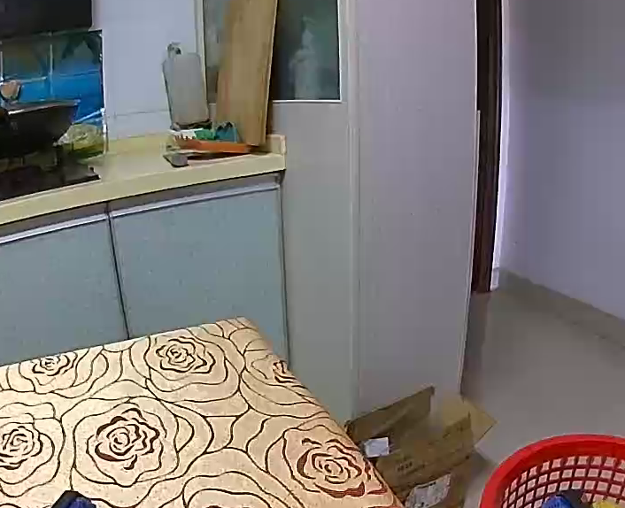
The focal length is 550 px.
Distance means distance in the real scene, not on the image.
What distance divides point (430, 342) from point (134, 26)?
1.217 m

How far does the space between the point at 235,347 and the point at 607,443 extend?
14.69 inches

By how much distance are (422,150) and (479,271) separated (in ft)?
5.201

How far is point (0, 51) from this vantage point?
50.92 inches

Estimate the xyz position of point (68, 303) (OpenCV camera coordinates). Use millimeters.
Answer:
(-496, 86, 1033)

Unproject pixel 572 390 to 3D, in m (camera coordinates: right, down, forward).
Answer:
(0.882, 0.435, 1.658)

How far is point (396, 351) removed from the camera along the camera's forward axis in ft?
3.785

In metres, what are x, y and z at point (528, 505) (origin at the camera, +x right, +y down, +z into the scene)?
(0.180, 0.201, 0.389)

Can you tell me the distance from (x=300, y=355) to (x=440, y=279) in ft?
1.266

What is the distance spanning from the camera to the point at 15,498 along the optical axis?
1.083 ft

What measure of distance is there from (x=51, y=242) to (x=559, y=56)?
202.5cm

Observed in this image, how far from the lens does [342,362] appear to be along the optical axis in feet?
3.755

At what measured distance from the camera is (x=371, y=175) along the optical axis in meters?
1.001

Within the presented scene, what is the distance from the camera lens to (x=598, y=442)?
0.384 m

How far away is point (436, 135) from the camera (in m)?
1.052

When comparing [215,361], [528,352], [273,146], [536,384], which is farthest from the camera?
[528,352]

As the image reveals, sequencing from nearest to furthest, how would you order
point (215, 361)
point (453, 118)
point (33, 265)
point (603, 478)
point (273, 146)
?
point (603, 478)
point (215, 361)
point (33, 265)
point (453, 118)
point (273, 146)

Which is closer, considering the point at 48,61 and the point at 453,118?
the point at 453,118

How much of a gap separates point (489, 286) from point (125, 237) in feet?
6.314

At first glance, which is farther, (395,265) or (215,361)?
(395,265)

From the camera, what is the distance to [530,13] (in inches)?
82.63

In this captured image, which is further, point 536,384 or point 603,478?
point 536,384

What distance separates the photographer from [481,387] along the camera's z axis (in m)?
1.705
